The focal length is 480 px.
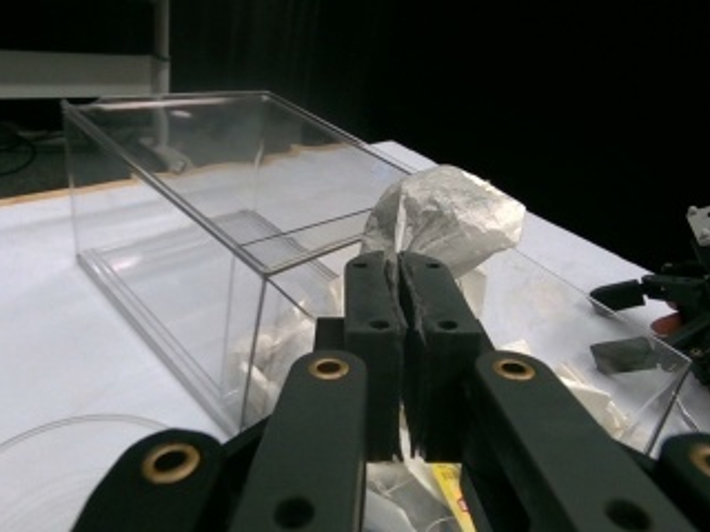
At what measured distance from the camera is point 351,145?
332 mm

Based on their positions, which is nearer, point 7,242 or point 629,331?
point 629,331

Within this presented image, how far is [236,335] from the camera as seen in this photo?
0.211 metres

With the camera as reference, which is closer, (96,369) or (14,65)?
(96,369)

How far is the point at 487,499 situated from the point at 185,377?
0.224 meters

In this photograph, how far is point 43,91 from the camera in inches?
59.63

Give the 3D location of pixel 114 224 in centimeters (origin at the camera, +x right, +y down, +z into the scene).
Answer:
(-13.5, -2.3, 26.7)

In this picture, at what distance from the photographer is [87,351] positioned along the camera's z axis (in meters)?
0.267

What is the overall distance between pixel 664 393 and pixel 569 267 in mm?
285

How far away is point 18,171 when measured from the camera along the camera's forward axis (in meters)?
1.576

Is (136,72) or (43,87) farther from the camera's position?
(136,72)

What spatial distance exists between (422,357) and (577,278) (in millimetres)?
458

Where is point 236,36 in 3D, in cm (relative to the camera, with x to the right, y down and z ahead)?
(-48.3, -93.5, 194.3)

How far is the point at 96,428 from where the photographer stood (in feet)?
0.453

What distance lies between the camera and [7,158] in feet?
5.335

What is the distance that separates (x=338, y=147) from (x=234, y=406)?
19.3 cm

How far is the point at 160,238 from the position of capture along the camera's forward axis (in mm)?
234

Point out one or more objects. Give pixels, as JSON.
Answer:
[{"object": "clear box", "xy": [207, 222]}, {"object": "crumpled silvery wrapper", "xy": [444, 218]}, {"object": "clear round lid-like disc", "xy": [41, 475]}]
